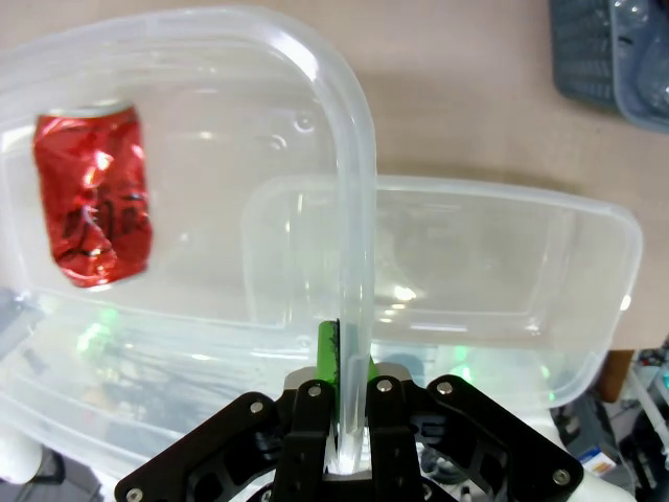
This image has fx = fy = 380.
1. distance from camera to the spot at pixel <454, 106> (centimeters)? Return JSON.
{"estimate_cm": 30.9}
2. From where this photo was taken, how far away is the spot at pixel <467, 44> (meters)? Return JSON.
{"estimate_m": 0.283}
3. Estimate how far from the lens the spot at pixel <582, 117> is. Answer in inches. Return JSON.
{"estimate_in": 11.5}
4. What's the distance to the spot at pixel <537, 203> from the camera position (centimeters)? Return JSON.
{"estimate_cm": 33.5}
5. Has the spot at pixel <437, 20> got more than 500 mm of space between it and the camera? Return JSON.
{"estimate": false}
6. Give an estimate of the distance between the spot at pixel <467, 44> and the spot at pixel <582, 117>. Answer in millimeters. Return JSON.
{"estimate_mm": 132}
